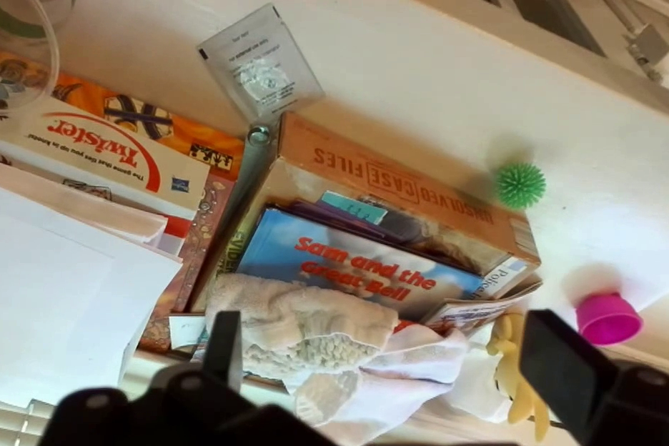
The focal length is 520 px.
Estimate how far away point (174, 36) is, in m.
0.38
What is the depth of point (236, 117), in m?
0.42
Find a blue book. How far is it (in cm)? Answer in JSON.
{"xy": [354, 261], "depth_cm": 43.9}
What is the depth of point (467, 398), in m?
0.65
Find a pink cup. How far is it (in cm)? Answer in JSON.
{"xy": [609, 317], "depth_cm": 53.9}
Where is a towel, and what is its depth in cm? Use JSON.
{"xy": [298, 315], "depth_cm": 43.7}
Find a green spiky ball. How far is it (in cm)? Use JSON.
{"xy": [520, 185], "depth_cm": 44.2}
